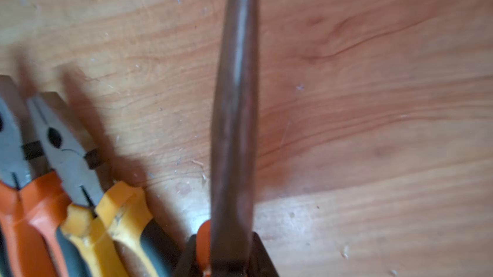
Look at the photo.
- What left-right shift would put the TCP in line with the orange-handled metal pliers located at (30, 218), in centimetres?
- left 11.2 centimetres
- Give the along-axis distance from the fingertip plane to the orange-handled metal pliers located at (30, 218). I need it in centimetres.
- 1.7 centimetres
